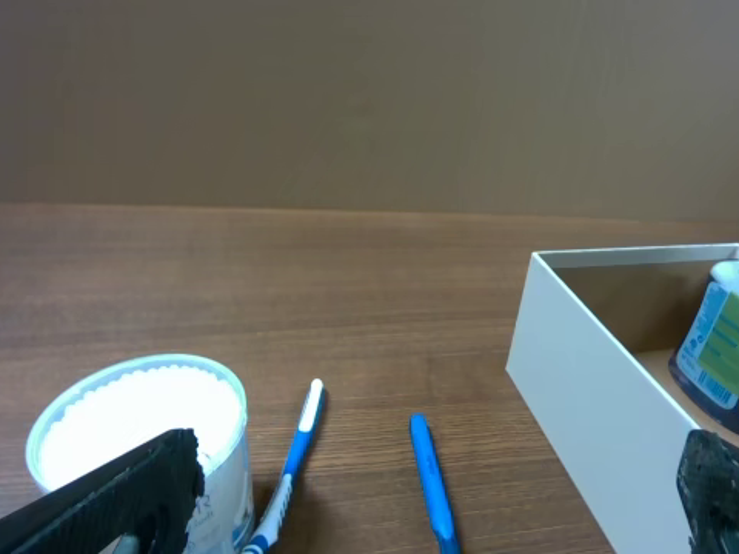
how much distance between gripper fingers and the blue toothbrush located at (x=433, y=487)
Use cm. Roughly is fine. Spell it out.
nineteen centimetres
